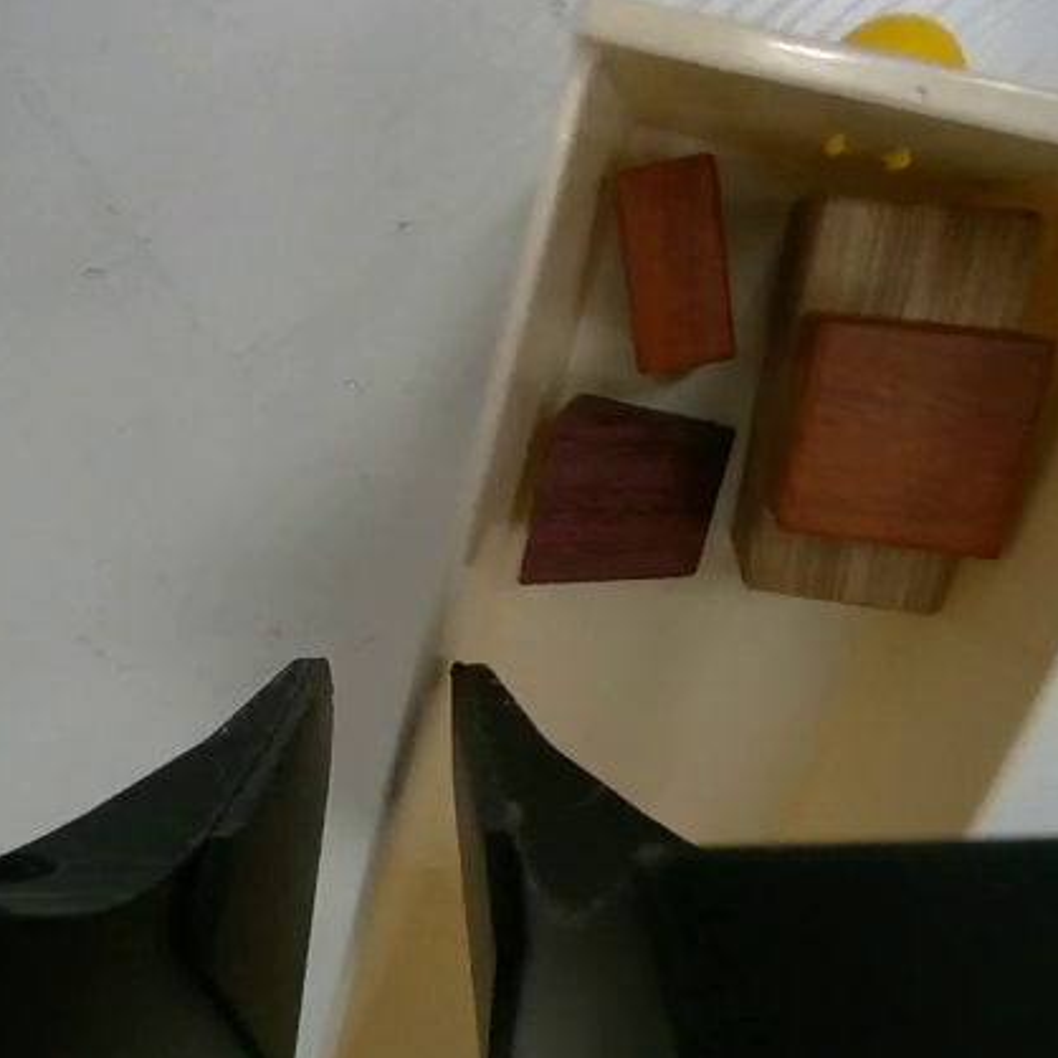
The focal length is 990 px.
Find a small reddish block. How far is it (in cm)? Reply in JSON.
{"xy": [674, 261], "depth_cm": 14.3}
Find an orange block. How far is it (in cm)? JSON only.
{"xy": [917, 434], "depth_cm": 12.6}
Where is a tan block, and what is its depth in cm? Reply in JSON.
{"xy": [884, 244], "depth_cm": 12.8}
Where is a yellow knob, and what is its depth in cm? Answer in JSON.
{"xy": [902, 36], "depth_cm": 14.7}
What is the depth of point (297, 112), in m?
0.180
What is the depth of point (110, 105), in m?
0.187
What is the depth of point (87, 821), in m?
0.088
